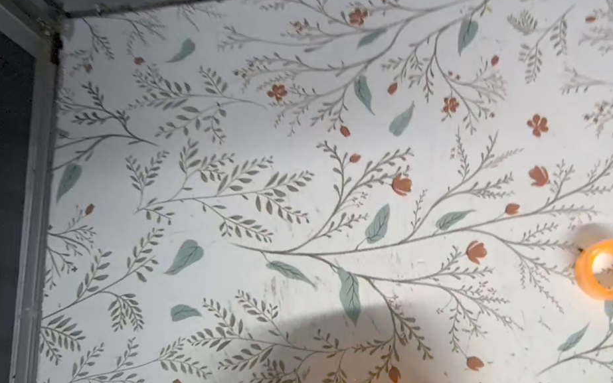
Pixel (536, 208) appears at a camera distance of 31.2 cm.
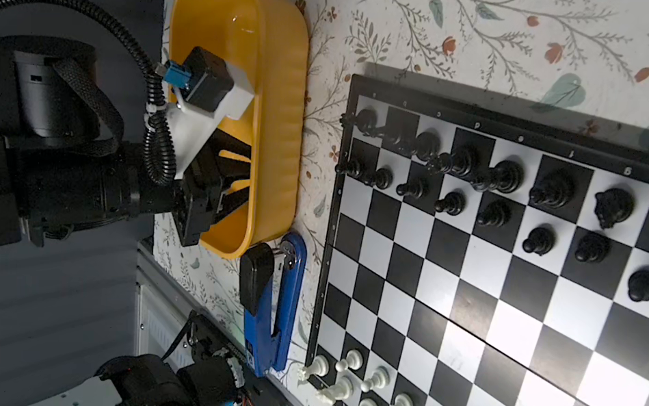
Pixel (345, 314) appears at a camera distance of 41.4 cm.
